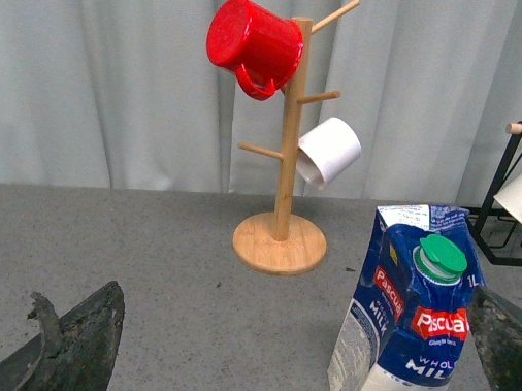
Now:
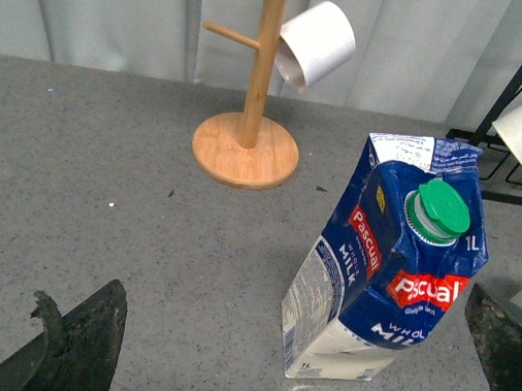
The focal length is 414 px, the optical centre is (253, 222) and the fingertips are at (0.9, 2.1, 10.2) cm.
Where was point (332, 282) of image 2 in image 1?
[368, 337]
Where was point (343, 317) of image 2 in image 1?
[380, 361]
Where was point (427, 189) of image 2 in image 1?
[427, 241]
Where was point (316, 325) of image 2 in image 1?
[360, 379]
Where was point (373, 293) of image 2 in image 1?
[401, 332]
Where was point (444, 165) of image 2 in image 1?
[440, 225]
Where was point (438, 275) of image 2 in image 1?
[451, 310]
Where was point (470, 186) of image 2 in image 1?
[463, 237]
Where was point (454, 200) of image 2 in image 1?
[450, 248]
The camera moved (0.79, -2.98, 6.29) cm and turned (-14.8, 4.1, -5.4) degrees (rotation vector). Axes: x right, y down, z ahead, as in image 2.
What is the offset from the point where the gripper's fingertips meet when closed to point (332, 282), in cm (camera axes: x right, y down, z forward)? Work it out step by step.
In image 1: (368, 337)
Lens distortion: small
Without the rotation = (368, 337) rotated by (14.8, -4.1, 5.4) degrees = (327, 235)
Parallax in y = 235 - 282 = -47 px
Pixels from centre = 235 - 222 = 13 px
Depth = (focal length * move down - pixels from centre * move ahead) / parallax = (414 * (-2.98) - 13 * 6.29) / (-47) = (-1233.72 - 81.77) / (-47) = -1315.49 / (-47) = 28.0 cm
Right of the camera = (x - centre x) * depth / focal length = (332 - 253) * 28.0 / 414 = 5.3 cm
Down from the camera = (y - centre y) * depth / focal length = (282 - 222) * 28.0 / 414 = 4.1 cm
From the fingertips = (right, down, depth) - fingertips = (5.3, 4.1, 28.0) - (0.9, 2.1, 10.2) = (4.4, 2.0, 17.8) cm
Would closing now pinch that exact spot? no
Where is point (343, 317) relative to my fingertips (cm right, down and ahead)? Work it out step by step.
In image 1: (380, 361)
Lens distortion: small
Without the rotation = (380, 361) rotated by (14.8, -4.1, 5.4) degrees = (335, 257)
Parallax in y = 257 - 317 = -60 px
Pixels from centre = 257 - 222 = 35 px
Depth = (focal length * move down - pixels from centre * move ahead) / parallax = (414 * (-2.98) - 35 * 6.29) / (-60) = (-1233.72 - 220.15) / (-60) = -1453.87 / (-60) = 24.2 cm
Right of the camera = (x - centre x) * depth / focal length = (343 - 253) * 24.2 / 414 = 5.3 cm
Down from the camera = (y - centre y) * depth / focal length = (317 - 222) * 24.2 / 414 = 5.6 cm
From the fingertips = (right, down, depth) - fingertips = (5.3, 5.6, 24.2) - (0.9, 2.1, 10.2) = (4.4, 3.5, 14.0) cm
Would closing now pinch that exact spot? no
